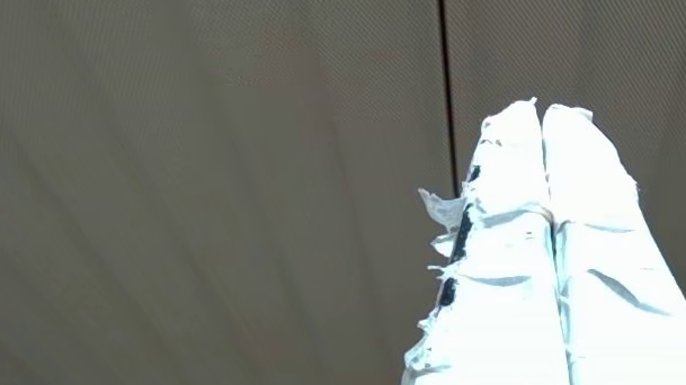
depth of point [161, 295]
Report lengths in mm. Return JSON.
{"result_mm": 448}
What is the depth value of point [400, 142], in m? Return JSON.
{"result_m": 0.341}
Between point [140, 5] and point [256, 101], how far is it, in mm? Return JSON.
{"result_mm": 61}
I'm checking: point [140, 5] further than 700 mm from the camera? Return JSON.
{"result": false}
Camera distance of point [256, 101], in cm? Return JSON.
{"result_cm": 32.5}
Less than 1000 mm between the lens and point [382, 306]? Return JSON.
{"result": true}
